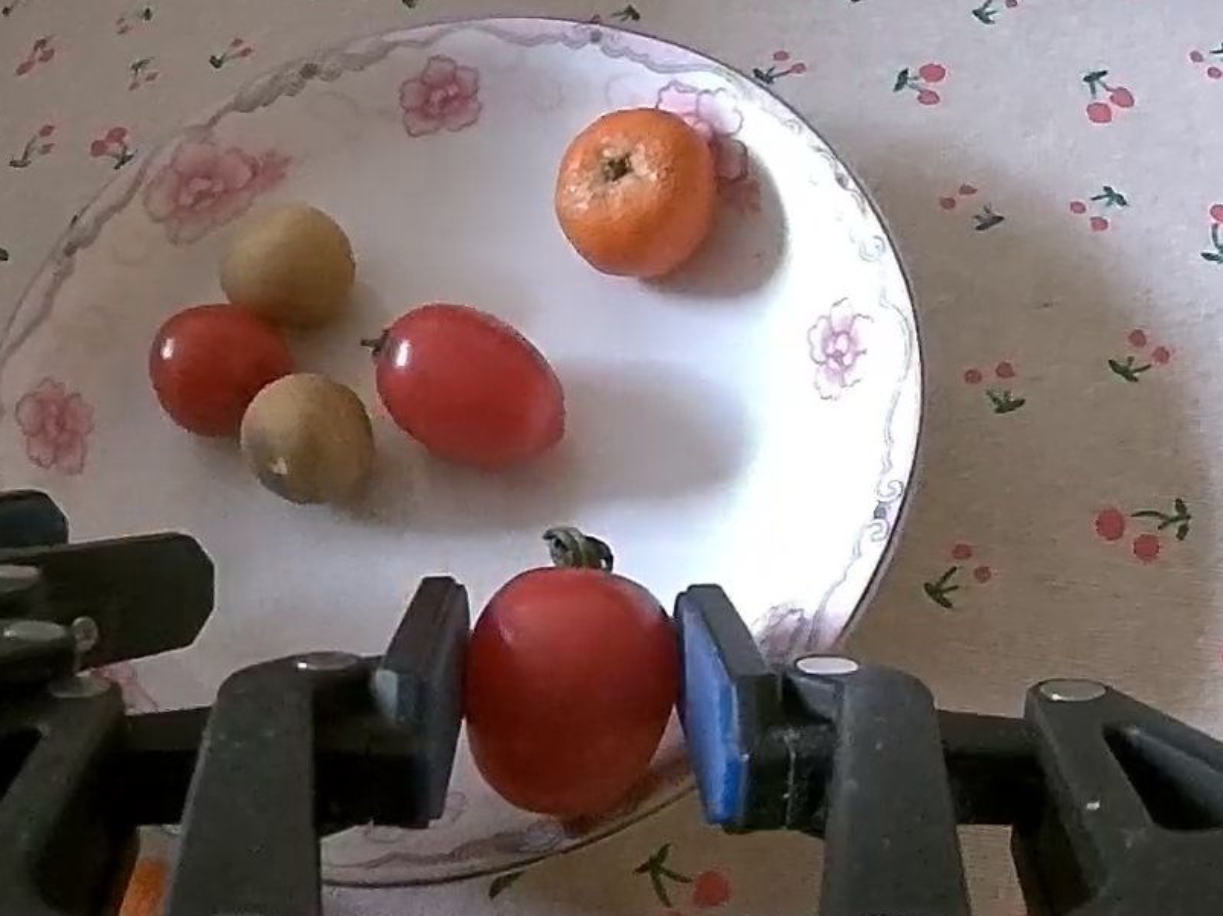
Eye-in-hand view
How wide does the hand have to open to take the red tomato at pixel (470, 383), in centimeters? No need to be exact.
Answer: 4 cm
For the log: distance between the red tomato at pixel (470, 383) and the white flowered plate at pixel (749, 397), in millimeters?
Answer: 54 mm
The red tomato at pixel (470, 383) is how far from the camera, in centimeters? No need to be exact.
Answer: 21 cm
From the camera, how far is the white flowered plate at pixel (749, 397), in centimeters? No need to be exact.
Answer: 22 cm
